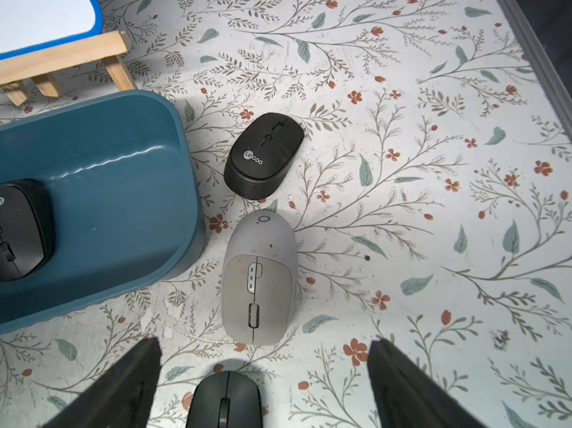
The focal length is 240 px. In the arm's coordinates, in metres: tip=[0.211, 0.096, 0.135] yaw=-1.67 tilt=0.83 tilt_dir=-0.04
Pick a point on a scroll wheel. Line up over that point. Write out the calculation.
Scroll wheel: pixel (9, 254)
Spot straight below the gripper: (276, 332)
Error right in the picture ≈ -0.242 m
Error up in the picture ≈ 0.056 m
Picture right, in the arm's axes = (cos(yaw), sin(yaw)) = (cos(-1.67), sin(-1.67)) = (-0.099, -0.995)
Picture up, in the arm's axes = (-sin(yaw), cos(yaw)) = (0.995, -0.099)
Move = error right × picture right + error up × picture up = -0.242 × (-0.099, -0.995) + 0.056 × (0.995, -0.099) = (0.080, 0.235) m
New position = tip + move = (0.211, 0.096) + (0.080, 0.235) = (0.291, 0.331) m
Length of the move = √(0.080² + 0.235²) = 0.248 m
Lined up to begin with (within 0.02 m)? 0.248 ≥ 0.02, so no
